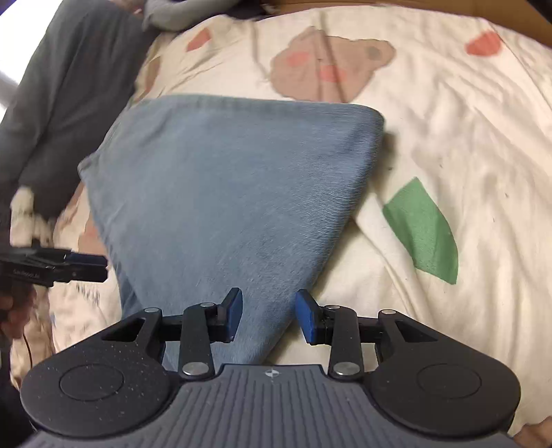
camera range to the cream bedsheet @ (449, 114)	17.3cm
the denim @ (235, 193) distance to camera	23.2cm
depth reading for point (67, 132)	53.1cm
